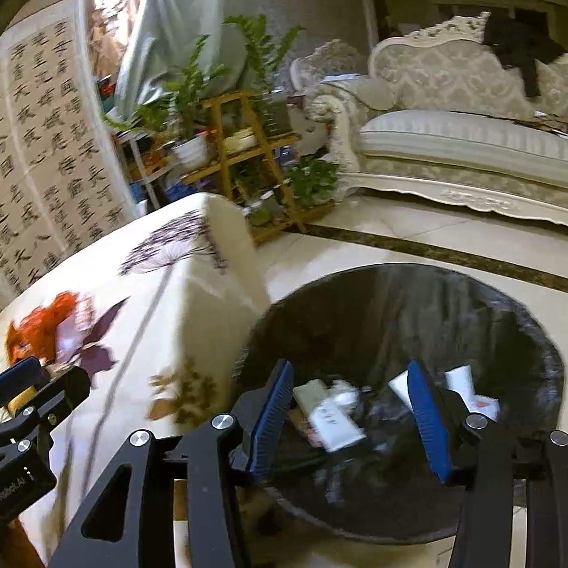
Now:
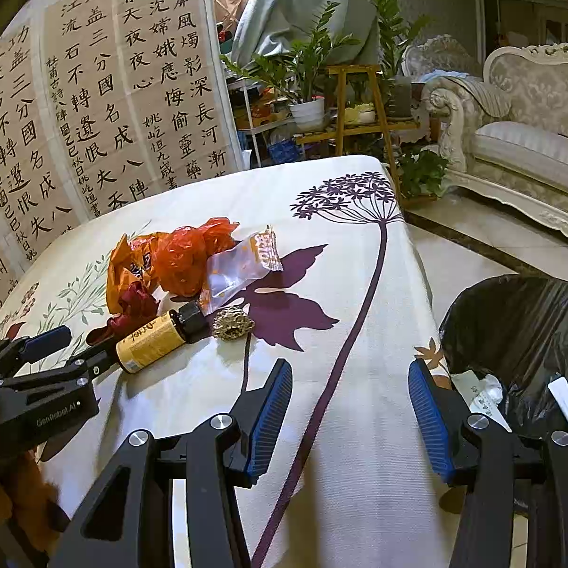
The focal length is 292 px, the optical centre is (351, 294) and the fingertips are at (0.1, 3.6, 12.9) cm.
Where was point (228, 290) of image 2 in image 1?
[66, 351]
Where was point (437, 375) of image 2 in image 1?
[158, 400]
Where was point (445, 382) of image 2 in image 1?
[162, 405]
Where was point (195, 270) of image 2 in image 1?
[48, 339]
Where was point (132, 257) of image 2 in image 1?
[19, 337]
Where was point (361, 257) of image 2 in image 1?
[147, 302]
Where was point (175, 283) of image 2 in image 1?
[41, 351]
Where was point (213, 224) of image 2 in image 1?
[58, 299]
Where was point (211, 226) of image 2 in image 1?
[57, 301]
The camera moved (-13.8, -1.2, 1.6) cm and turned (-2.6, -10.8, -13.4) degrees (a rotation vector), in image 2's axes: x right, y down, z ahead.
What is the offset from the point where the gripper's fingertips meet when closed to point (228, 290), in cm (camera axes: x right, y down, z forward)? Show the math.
Same point in image 1: (66, 351)
Lens distortion: too large to triangulate
Depth ≈ 19.2 cm
Right of the camera ≈ -8.6 cm
Down from the camera ≈ -0.2 cm
From the fingertips = (right, down, depth) − fingertips = (-8.6, -0.2, 19.2) − (0.1, 3.6, 12.9) = (-8.7, -3.8, 6.3) cm
Would the fingertips close on that exact spot? no
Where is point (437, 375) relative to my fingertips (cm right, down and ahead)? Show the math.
Same point in image 1: (158, 400)
Lens distortion: too large to triangulate
Depth ≈ 14.2 cm
Right of the camera ≈ 4.4 cm
Down from the camera ≈ 4.2 cm
From the fingertips = (right, down, depth) − fingertips = (4.4, 4.2, 14.2) − (0.1, 3.6, 12.9) = (4.3, 0.6, 1.3) cm
Would the fingertips close on that exact spot? maybe
